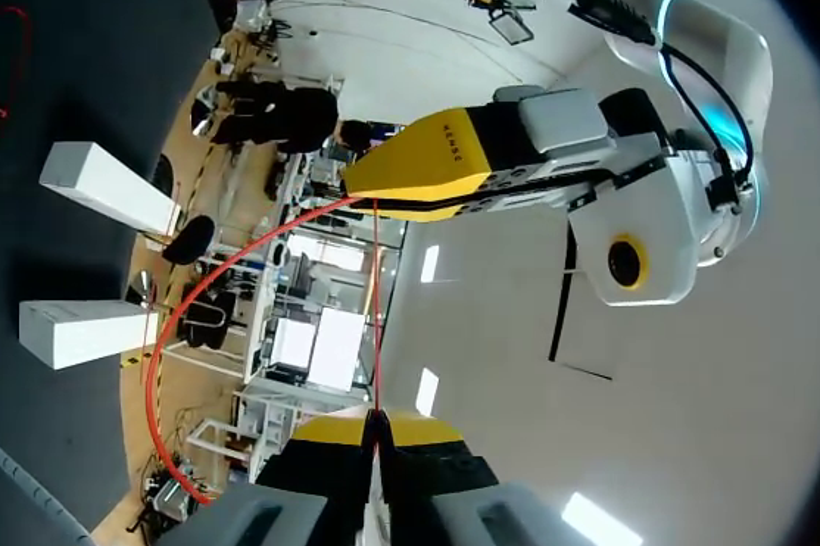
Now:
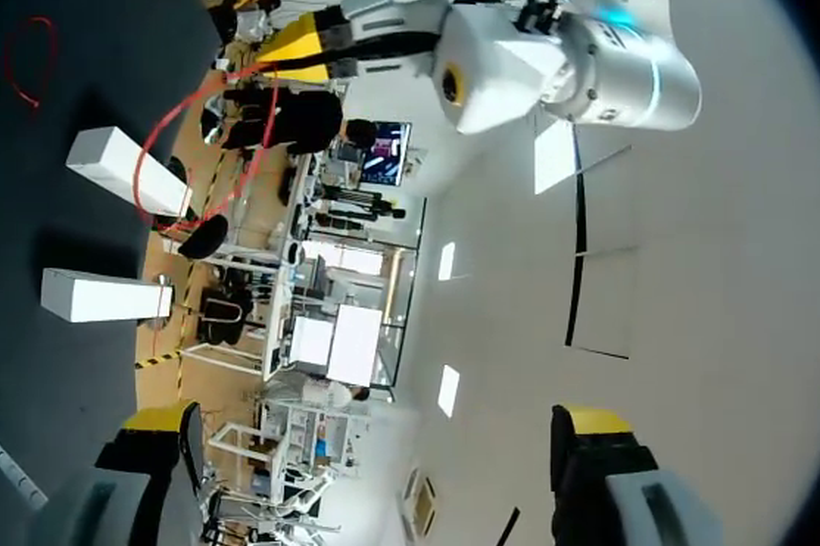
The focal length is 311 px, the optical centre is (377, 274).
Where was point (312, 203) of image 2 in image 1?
[300, 203]
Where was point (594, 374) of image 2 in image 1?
[576, 391]
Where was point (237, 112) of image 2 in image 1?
[229, 104]
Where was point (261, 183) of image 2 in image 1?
[248, 176]
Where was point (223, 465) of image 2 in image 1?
[200, 463]
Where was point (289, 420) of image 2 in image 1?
[266, 416]
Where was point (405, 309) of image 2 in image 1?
[385, 308]
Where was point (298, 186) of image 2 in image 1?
[287, 184]
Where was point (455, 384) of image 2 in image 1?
[434, 388]
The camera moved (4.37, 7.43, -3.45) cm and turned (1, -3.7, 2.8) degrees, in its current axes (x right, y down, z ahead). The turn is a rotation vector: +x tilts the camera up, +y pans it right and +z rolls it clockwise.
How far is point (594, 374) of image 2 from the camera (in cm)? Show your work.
Match in image 1: (576, 391)
Lens distortion: too large to triangulate
Estimated depth ≈ 140.1 cm
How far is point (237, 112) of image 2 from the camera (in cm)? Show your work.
Match in image 1: (229, 104)
Lens distortion: too large to triangulate
Estimated depth ≈ 212.5 cm
